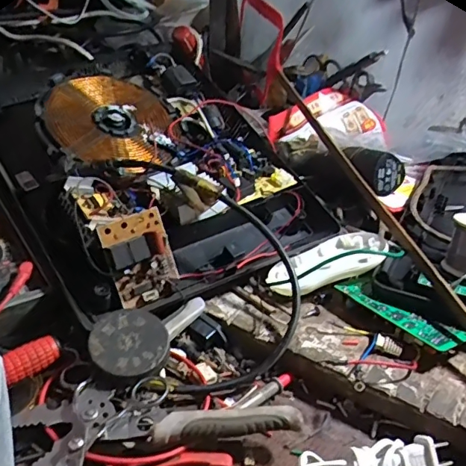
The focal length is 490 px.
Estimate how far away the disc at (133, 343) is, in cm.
36.6
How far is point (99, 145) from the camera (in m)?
0.530
